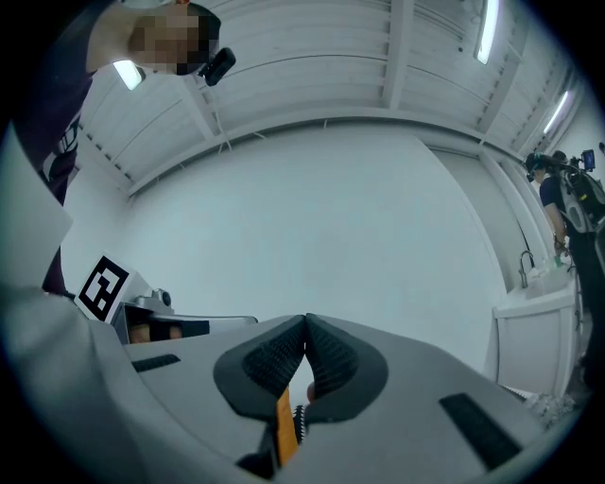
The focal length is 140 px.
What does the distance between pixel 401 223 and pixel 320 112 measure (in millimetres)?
1303

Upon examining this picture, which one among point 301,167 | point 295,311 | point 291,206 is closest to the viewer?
point 295,311

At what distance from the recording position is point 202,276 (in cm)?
77.5

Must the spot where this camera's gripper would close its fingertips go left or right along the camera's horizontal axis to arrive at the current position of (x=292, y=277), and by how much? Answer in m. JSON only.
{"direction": "left", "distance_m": 0.060}

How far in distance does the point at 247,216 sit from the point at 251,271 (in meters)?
0.385

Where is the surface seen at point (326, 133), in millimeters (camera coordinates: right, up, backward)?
(211, 1116, -1234)

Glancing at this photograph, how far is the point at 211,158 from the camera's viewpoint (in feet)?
4.538

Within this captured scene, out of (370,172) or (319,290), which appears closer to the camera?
(319,290)

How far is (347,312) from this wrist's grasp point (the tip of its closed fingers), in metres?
0.596

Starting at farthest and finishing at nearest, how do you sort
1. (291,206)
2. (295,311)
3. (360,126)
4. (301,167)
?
(360,126)
(301,167)
(291,206)
(295,311)

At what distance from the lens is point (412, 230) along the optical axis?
0.718 meters

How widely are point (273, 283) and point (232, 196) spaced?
2.557ft

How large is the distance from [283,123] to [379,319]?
5.837ft

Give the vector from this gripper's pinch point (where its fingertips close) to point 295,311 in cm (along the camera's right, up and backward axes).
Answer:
(-4.3, -27.2, -52.9)

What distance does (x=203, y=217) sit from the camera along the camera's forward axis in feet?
3.207

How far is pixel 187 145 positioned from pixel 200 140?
0.833 ft

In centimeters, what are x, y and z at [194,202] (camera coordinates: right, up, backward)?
(-101.7, 36.8, -107.7)

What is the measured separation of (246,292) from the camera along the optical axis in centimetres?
70.1

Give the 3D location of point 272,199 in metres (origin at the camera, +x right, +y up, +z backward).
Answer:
(-0.227, 0.296, -0.938)

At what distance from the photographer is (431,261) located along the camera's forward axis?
62.9 centimetres

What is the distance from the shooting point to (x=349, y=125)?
4.215 feet

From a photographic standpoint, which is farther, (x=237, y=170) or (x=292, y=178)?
(x=237, y=170)

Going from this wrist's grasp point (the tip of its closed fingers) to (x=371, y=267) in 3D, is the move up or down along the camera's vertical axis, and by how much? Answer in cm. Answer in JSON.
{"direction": "down", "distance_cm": 7.2}

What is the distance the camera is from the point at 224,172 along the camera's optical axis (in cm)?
118.1

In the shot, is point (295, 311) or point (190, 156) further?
point (190, 156)

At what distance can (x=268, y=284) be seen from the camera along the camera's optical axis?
27.80 inches

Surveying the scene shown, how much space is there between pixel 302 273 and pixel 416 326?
622 millimetres
